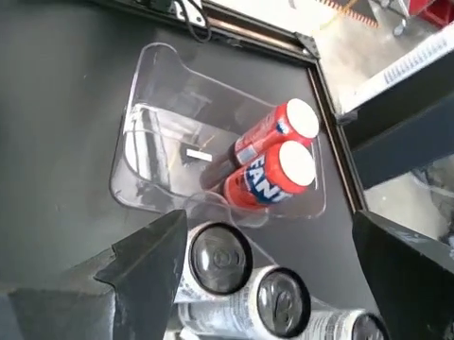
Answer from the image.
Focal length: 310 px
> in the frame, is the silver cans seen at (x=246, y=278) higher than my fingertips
no
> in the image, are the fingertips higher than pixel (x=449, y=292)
yes
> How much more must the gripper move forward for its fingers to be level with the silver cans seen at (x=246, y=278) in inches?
3.7
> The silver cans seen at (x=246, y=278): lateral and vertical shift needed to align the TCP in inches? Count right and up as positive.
-0.3, -4.0
